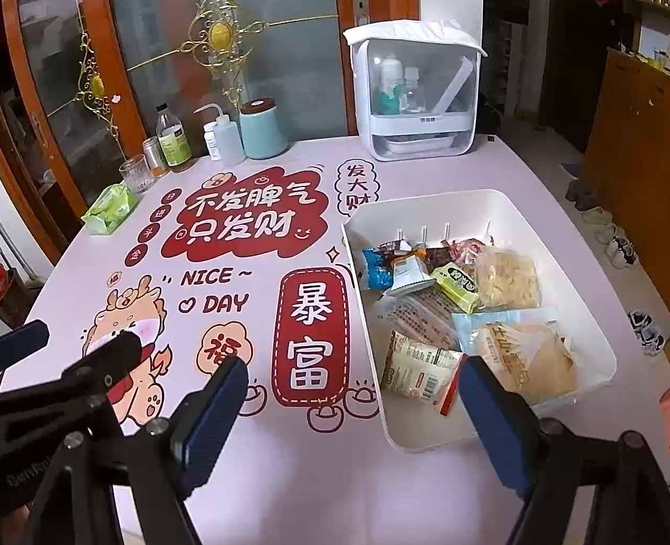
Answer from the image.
How far is pixel x=293, y=427 to pixel x=242, y=210? I need it in centimeters.
Answer:
42.3 cm
Guess how far pixel x=235, y=299 is from the lens. I need it in centimeters.
Answer:
44.7 cm
Give an estimate of the distance between pixel x=559, y=143 and pixel x=204, y=62. I need it in centimeters.
Answer:
289.7 cm
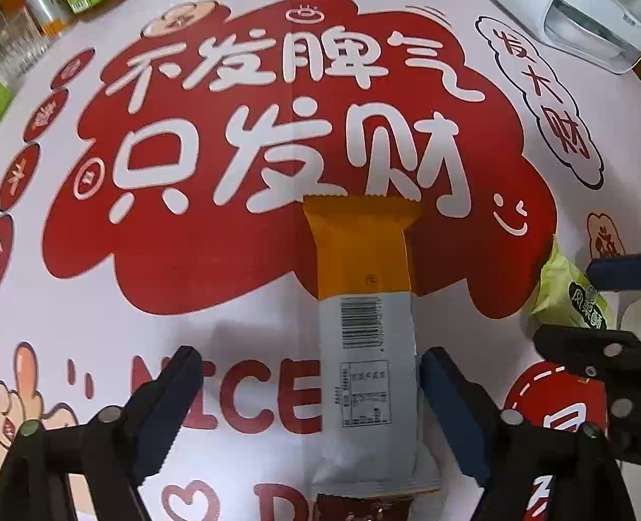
How far is pixel x=96, y=427 to pixel x=61, y=104? I need it in centimeters.
Answer:
27.2 cm
Guess how far pixel x=96, y=427 is from the lens. I need it in centimeters.
Answer:
5.7 cm
Give an estimate of the distance between pixel x=69, y=422 and pixel x=376, y=124. I need it in centimeters.
Answer:
23.5 cm
